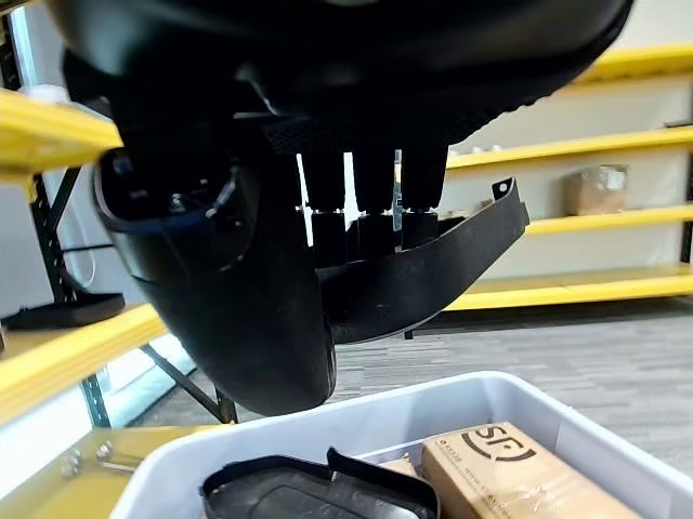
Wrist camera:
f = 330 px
1. What's the depth to point column 625, row 456? Give it in cm.
26.6 centimetres
2. If you measured straight from point column 278, row 381 to point column 240, row 388 with a ruler, what would you get? Give it in cm.
1.0 centimetres
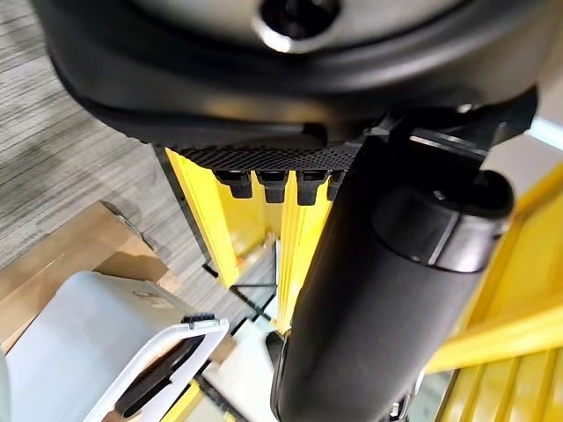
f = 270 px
3. What's the depth to point column 51, row 192? Give it in cm.
69.3 centimetres
4. If you measured straight from point column 62, row 386 to point column 86, row 316 with a ruler, what would you get? Give it in cm.
15.2 centimetres
